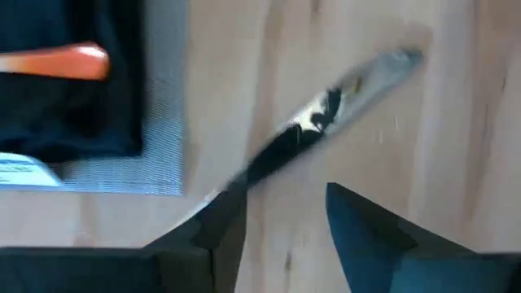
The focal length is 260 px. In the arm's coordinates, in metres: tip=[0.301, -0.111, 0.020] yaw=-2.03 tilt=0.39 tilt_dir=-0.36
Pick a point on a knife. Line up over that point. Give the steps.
Knife: pixel (339, 105)
Where the gripper would land: (284, 187)
Error right in the image ≈ 0.028 m
Error up in the image ≈ 0.042 m
Image right, in the arm's axes = (cos(yaw), sin(yaw)) = (cos(-2.03), sin(-2.03)) = (-0.443, -0.896)
Image up, in the arm's axes = (-sin(yaw), cos(yaw)) = (0.896, -0.443)
Move = error right × image right + error up × image up = 0.028 × (-0.443, -0.896) + 0.042 × (0.896, -0.443) = (0.025, -0.044) m
New position = tip + move = (0.301, -0.111) + (0.025, -0.044) = (0.326, -0.155) m
Distance to move = √(0.025² + (-0.044)²) = 0.051 m
Lined up before the move (within 0.02 m)? 0.051 ≥ 0.02, so no
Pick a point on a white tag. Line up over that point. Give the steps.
White tag: pixel (24, 171)
Where the gripper would land: (284, 187)
Error right in the image ≈ -0.127 m
Error up in the image ≈ 0.009 m
Image right, in the arm's axes = (cos(yaw), sin(yaw)) = (cos(-2.03), sin(-2.03)) = (-0.443, -0.896)
Image up, in the arm's axes = (-sin(yaw), cos(yaw)) = (0.896, -0.443)
Move = error right × image right + error up × image up = -0.127 × (-0.443, -0.896) + 0.009 × (0.896, -0.443) = (0.064, 0.110) m
New position = tip + move = (0.301, -0.111) + (0.064, 0.110) = (0.365, -0.001) m
Distance to move = √(0.064² + 0.110²) = 0.127 m
Lined up before the move (within 0.02 m)? 0.127 ≥ 0.02, so no
